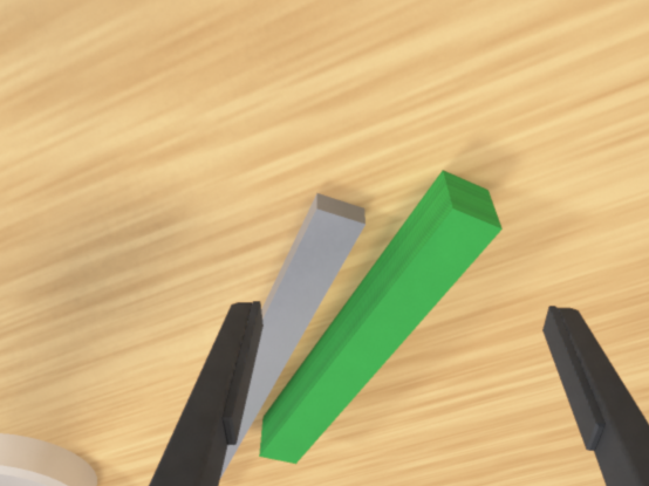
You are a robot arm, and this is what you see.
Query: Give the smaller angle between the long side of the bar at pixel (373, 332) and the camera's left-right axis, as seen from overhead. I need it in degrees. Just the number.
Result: 65
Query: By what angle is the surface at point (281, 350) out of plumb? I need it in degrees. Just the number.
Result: 90
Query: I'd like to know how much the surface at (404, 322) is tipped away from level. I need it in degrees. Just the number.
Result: 0
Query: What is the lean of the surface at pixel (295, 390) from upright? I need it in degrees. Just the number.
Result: 0
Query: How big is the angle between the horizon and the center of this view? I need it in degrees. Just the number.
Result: 49
